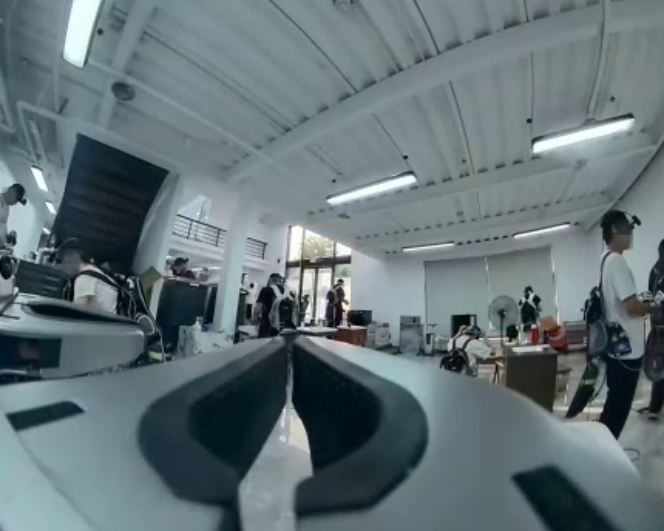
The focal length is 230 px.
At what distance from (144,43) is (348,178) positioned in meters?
2.812

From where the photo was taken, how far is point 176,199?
250.6 cm

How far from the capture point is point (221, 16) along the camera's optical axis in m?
0.870

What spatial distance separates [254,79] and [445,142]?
2.118 metres

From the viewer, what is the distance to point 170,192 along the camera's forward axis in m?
2.572

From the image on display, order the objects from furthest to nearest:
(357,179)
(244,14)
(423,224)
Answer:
(423,224) → (357,179) → (244,14)

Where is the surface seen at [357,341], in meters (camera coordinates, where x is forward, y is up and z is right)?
(5.423, -1.747, 0.597)

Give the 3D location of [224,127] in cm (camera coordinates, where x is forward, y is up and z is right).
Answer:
(201.1, 145.3, -111.9)

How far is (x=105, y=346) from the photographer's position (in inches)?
4.33

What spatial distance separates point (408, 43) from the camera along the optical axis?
1.204 metres

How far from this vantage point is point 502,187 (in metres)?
3.181

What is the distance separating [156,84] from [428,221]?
4.962 m

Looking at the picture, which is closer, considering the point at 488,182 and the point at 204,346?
the point at 204,346

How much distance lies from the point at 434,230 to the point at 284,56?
4.589m

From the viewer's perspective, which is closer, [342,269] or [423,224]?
[423,224]

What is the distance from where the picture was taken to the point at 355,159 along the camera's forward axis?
2.697 meters

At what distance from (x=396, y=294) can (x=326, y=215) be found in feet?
9.910

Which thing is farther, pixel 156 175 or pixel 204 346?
pixel 156 175

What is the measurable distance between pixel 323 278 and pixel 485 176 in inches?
150.09

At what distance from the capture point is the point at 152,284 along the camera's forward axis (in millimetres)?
2123

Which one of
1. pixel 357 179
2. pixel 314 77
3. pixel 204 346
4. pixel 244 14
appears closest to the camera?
pixel 244 14

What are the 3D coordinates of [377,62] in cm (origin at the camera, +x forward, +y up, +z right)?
(137.5, 150.8, 41.6)

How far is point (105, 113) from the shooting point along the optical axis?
1306mm
